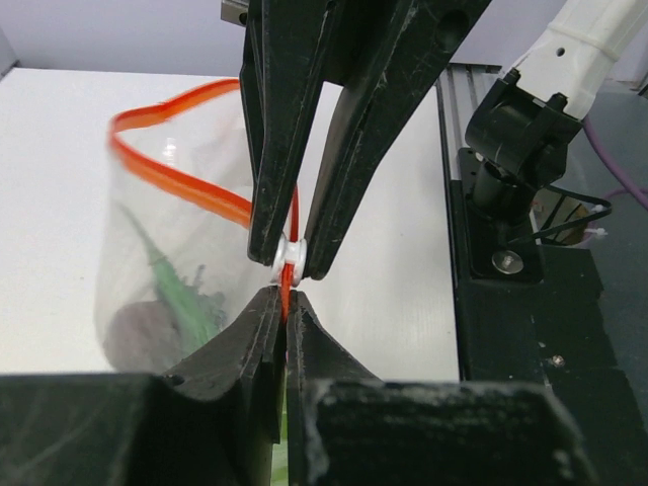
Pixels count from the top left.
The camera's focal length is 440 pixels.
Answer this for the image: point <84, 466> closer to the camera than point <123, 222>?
Yep.
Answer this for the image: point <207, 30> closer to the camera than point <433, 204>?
Nope.
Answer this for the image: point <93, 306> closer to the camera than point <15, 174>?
Yep.
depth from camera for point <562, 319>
41.9 centimetres.
